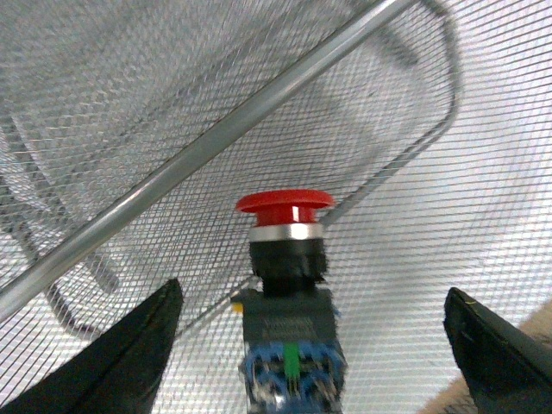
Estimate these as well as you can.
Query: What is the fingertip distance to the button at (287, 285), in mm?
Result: about 6 mm
